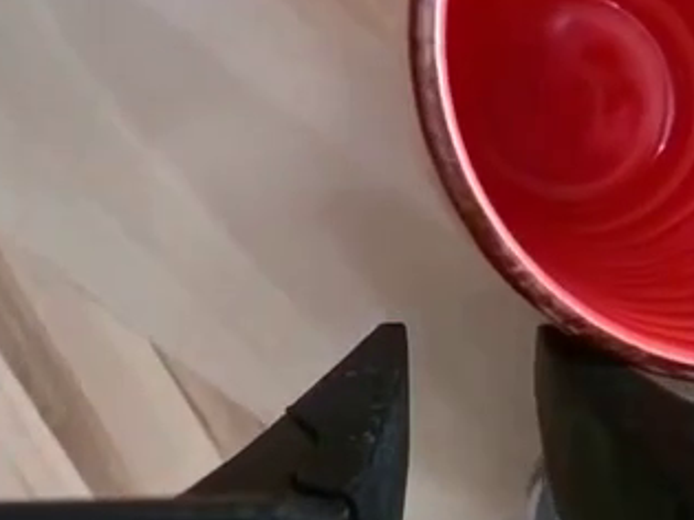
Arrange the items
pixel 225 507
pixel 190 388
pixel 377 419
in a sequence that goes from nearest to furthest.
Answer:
pixel 225 507 < pixel 377 419 < pixel 190 388

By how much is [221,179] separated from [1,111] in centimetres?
5.9

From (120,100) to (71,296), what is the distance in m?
0.082

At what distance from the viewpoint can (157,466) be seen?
250 millimetres

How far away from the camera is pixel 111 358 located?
0.805 feet

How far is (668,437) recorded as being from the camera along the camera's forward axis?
0.068 metres

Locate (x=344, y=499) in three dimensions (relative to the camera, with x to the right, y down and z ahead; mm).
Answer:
(0, 19, 58)

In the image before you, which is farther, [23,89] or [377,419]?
[23,89]

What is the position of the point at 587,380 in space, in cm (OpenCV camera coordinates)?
(2.9, 1.4, 8.4)

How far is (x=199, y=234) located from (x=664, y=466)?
0.147m

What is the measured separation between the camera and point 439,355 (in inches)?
7.66

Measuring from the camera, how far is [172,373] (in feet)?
0.805

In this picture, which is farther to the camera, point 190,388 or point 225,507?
point 190,388

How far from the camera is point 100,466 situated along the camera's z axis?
0.822ft

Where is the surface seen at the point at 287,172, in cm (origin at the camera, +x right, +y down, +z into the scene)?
(-1.5, -2.3, 19.0)

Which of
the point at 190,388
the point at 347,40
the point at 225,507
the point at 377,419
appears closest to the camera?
the point at 225,507

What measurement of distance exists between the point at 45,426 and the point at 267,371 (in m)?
0.098

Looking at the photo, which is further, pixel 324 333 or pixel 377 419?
pixel 324 333

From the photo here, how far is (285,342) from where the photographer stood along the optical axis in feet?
0.643

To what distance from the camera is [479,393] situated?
0.195 metres

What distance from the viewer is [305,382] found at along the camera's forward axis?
19.7cm

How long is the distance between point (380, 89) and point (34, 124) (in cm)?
9.0

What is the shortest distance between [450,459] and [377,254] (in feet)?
0.199
